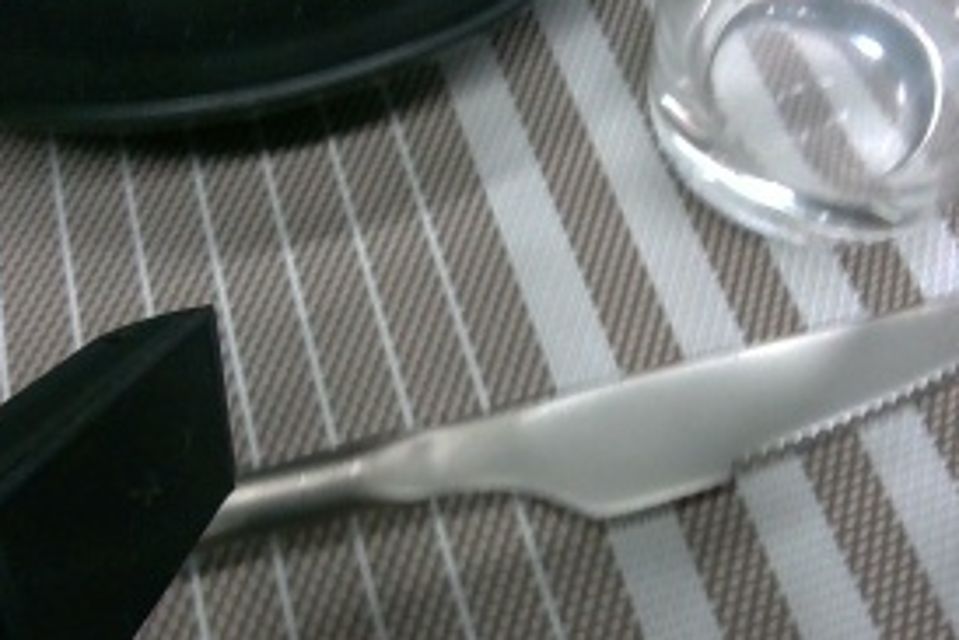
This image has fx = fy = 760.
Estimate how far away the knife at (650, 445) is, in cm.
12.3
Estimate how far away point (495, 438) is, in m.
0.121
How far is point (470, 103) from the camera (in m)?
0.150
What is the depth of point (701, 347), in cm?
13.2
